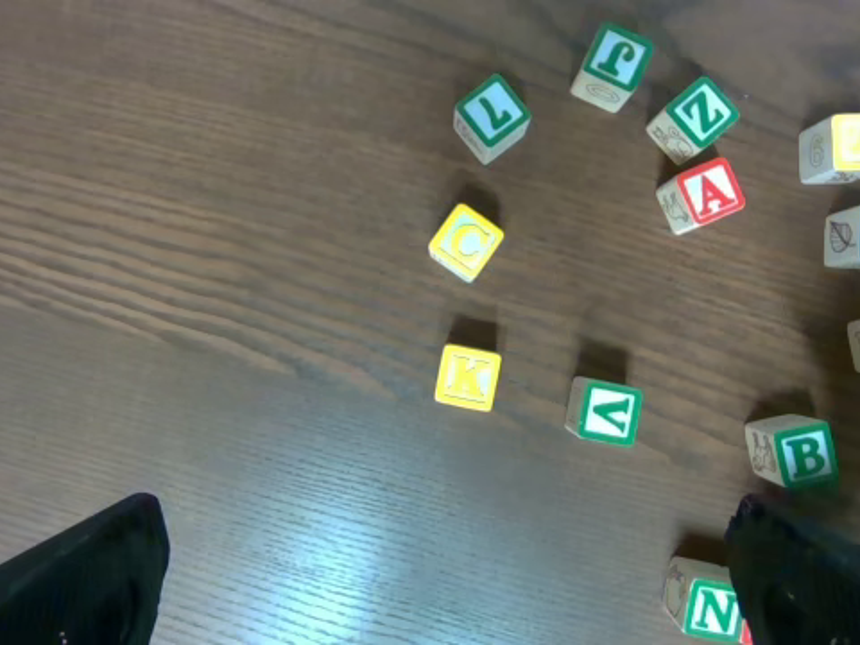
Before grasping the yellow-faced cube seen at column 470, row 366, should you move the gripper right?
(A) Yes
(B) No

(A)

